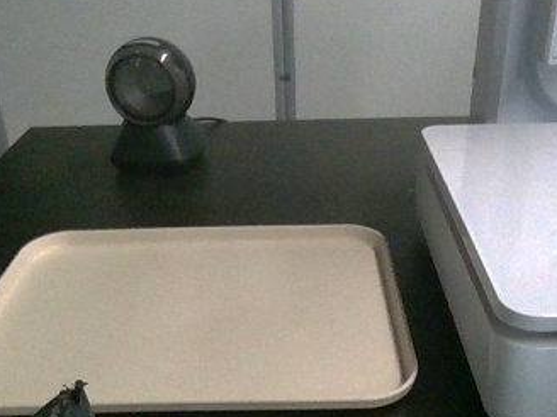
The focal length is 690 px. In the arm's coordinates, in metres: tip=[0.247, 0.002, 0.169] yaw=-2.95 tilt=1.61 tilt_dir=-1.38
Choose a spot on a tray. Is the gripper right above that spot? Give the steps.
Tray: at (177, 319)
Where the gripper would land: below the image
Offset right in the image ≈ -0.102 m
Offset up in the image ≈ 0.334 m
Image right, in the arm's axes = (cos(yaw), sin(yaw)) = (cos(-2.95), sin(-2.95)) = (-0.982, -0.190)
Image up, in the arm's axes = (-sin(yaw), cos(yaw)) = (0.190, -0.982)
Move = offset right × image right + offset up × image up = -0.102 × (-0.982, -0.190) + 0.334 × (0.190, -0.982) = (0.164, -0.309) m
New position = tip + move = (0.247, 0.002) + (0.164, -0.309) = (0.411, -0.307) m
Distance to move = √(0.164² + (-0.309)²) = 0.350 m
Lined up (within 0.02 m)? 0.350 ≥ 0.02, so no
